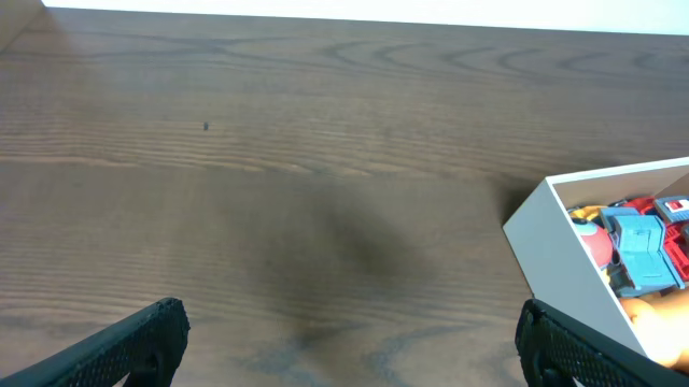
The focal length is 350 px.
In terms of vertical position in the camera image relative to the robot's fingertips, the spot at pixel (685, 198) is further up.
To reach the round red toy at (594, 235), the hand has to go right.
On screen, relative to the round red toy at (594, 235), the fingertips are lower.
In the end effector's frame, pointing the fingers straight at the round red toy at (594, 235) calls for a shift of 22.7 cm to the right and 10.2 cm down.
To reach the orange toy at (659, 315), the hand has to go right.
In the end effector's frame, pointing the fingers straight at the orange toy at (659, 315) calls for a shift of 25.6 cm to the right and 14.3 cm down.
